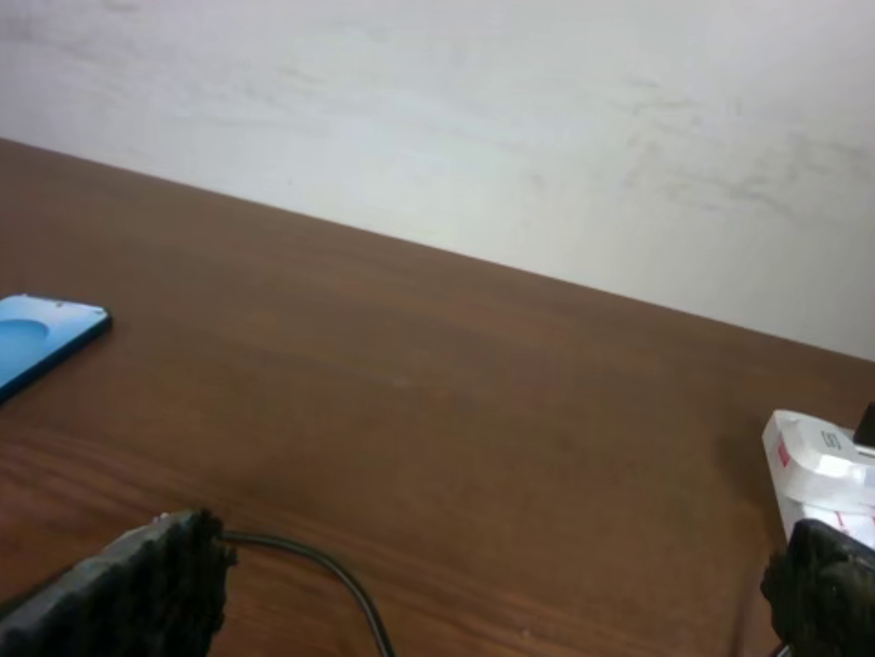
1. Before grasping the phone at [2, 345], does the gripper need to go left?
yes
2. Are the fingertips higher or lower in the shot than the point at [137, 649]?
The fingertips are higher in the shot.
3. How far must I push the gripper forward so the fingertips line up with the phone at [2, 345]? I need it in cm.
25.0 centimetres more.
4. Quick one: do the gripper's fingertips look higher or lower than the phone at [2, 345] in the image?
In the image, the gripper's fingertips appear lower than the phone at [2, 345].
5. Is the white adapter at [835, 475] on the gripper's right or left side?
Right, I think.
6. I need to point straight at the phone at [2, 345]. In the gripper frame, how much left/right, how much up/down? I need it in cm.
The sideways and vertical offset from the gripper's axis to the phone at [2, 345] is 31.2 centimetres to the left and 9.0 centimetres down.
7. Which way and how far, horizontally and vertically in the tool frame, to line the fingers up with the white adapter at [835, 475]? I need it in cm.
The gripper should go 18.6 centimetres to the right and 14.4 centimetres down.
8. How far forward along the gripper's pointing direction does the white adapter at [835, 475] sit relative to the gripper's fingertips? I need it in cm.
It's 19.8 centimetres.
